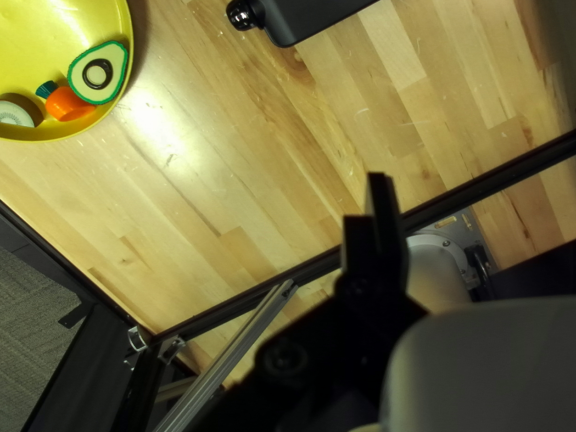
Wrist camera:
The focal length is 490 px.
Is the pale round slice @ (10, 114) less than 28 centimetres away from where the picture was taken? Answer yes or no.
No.

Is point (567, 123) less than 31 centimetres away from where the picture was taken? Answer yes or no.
No.

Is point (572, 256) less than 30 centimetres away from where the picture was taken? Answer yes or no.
No.

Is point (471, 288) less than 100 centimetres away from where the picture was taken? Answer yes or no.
Yes.

